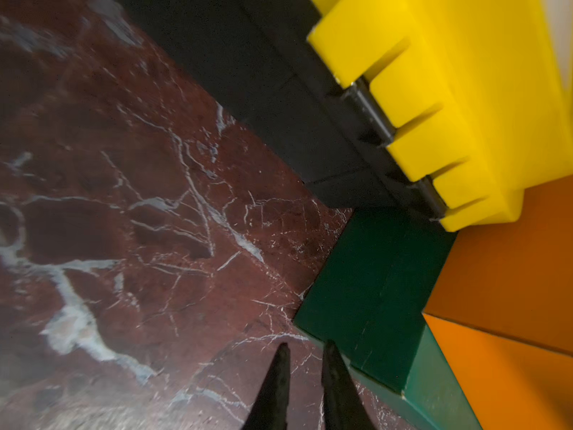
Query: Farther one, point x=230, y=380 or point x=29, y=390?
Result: The farther one is point x=230, y=380.
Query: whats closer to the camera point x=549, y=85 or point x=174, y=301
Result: The nearer one is point x=549, y=85.
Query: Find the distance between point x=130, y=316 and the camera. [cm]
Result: Its depth is about 16.4 cm.
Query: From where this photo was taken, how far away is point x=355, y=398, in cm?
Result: Estimated at 6.5 cm.
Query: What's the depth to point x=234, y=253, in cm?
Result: Approximately 20.1 cm.
